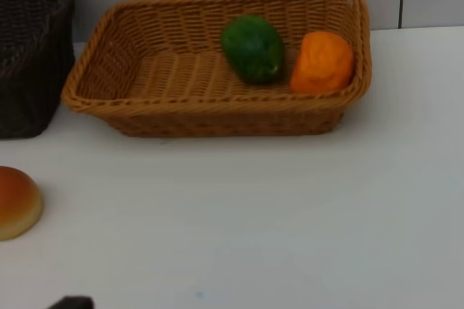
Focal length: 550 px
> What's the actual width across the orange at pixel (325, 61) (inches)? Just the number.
2.1
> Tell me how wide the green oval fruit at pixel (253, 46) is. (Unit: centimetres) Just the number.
5.9
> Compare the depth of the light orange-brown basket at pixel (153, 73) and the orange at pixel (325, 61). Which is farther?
light orange-brown basket
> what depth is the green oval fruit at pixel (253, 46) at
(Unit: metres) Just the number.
0.561
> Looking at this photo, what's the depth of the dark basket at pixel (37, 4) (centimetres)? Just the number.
65.0
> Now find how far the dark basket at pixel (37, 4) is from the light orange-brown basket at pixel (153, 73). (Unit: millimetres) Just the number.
159
